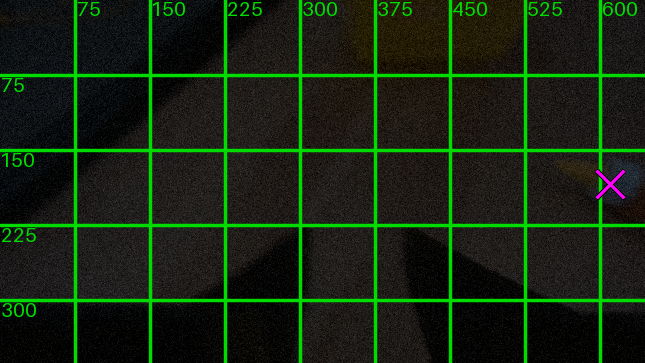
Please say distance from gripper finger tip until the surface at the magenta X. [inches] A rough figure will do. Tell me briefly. About 7 inches.
